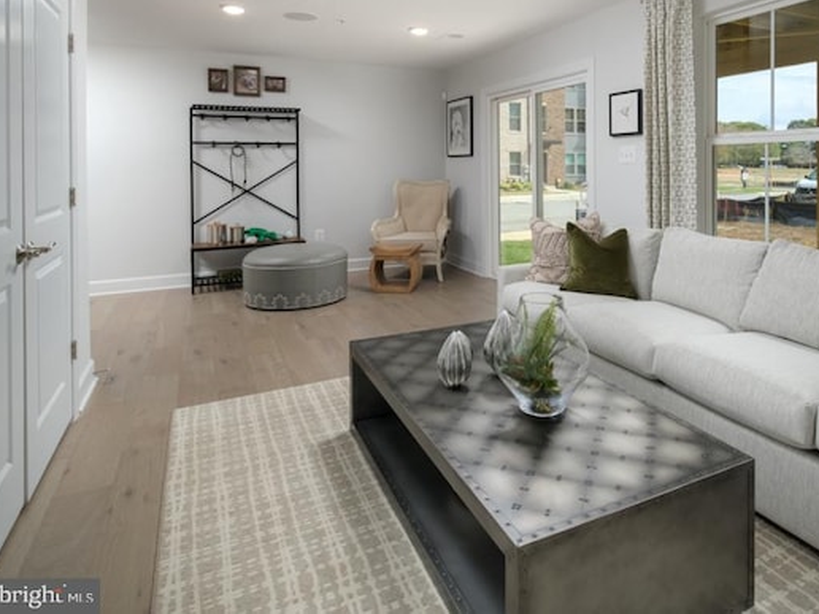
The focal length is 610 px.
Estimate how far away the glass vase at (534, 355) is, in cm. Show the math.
Opposite edges: (540, 292), (540, 417)
Actual size ~ 36.2 cm
Size in the image = 417 - 292 = 125 px
Depth = focal length * actual size / size in the image = 610 * 36.2 / 125 = 176.7 cm
